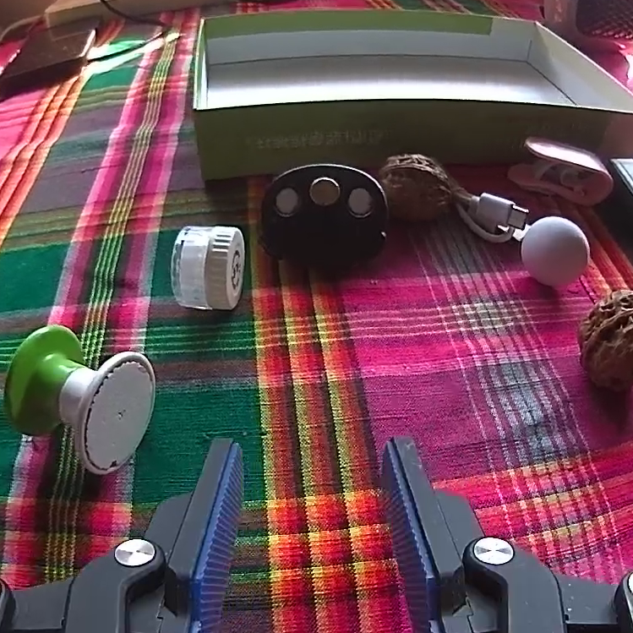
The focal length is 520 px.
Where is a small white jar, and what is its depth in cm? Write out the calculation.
Location: (208, 266)
Opposite edges: (205, 309), (210, 225)
Size in pixels = sqrt((210 - 205)^2 + (309 - 225)^2) = 84 px
True size ≈ 2.7 cm
Distance = focal length * true size / size in pixels = 520 * 2.7 / 84 = 16.7 cm
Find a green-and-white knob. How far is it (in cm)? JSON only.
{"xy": [81, 401], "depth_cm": 11.5}
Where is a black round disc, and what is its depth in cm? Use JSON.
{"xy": [326, 209], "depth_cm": 18.3}
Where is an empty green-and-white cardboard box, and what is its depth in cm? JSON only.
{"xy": [421, 118], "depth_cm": 21.3}
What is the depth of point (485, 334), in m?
0.169
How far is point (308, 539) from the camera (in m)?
0.125
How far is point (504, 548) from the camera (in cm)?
7.5
